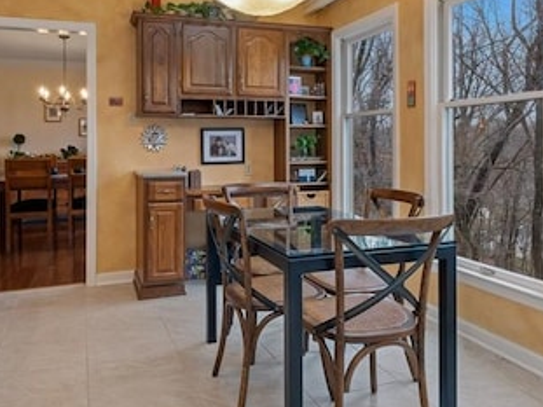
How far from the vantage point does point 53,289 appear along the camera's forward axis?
14.5 feet

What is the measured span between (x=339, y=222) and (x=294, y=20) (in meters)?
3.64

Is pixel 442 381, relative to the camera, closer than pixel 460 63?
Yes

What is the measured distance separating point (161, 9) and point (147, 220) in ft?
6.00

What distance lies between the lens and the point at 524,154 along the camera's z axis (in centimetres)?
290

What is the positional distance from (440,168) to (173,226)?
2.12 meters

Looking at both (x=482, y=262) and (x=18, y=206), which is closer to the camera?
(x=482, y=262)

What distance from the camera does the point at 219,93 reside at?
4403mm

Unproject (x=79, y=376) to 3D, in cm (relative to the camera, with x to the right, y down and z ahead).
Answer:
(-102, 90, 279)

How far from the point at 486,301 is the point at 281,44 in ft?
9.15

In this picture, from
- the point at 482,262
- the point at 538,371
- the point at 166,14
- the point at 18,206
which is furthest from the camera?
the point at 18,206

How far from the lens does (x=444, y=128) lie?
3.42 m

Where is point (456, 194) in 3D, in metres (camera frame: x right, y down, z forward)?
(1.25, -0.07, 3.44)

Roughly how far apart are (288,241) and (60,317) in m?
2.29

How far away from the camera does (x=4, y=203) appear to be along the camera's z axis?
6127 mm

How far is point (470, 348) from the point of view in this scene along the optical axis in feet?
10.2

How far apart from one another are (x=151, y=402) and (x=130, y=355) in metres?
0.61

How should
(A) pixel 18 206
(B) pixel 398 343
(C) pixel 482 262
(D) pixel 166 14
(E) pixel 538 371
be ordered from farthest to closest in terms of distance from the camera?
(A) pixel 18 206 > (D) pixel 166 14 > (C) pixel 482 262 > (E) pixel 538 371 > (B) pixel 398 343

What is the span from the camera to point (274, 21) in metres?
4.73

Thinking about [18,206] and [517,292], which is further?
[18,206]

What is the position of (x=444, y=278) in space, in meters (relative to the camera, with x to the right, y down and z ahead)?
(0.75, 0.31, 2.23)

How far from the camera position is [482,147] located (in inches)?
126

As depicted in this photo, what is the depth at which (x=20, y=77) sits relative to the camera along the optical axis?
793cm
